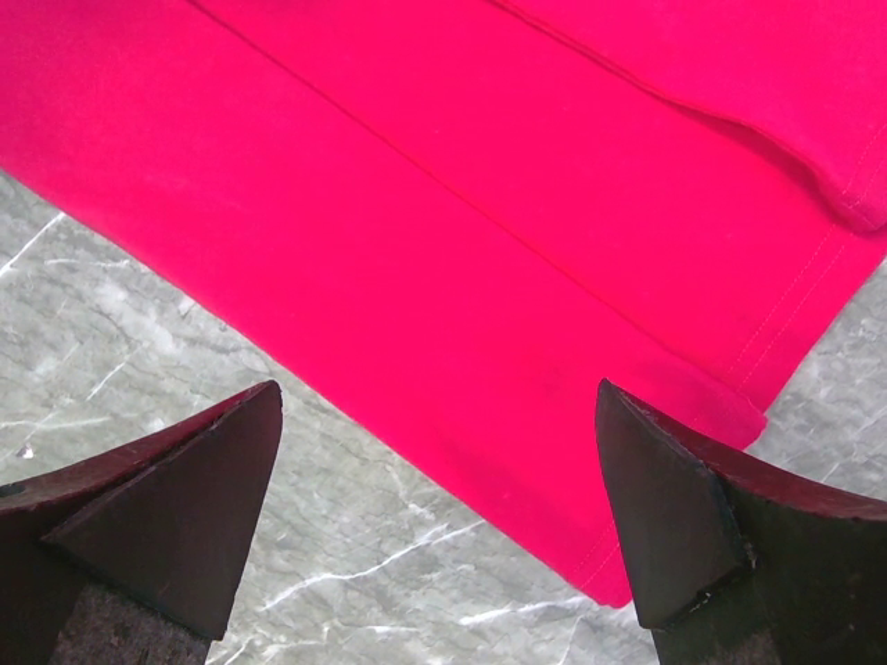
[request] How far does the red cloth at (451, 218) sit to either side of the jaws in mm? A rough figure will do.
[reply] 3 mm to the right
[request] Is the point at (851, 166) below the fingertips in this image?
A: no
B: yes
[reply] A
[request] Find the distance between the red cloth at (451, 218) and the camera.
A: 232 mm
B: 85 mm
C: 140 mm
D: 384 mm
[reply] A
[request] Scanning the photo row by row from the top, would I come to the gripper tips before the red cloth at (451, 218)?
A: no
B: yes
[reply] A
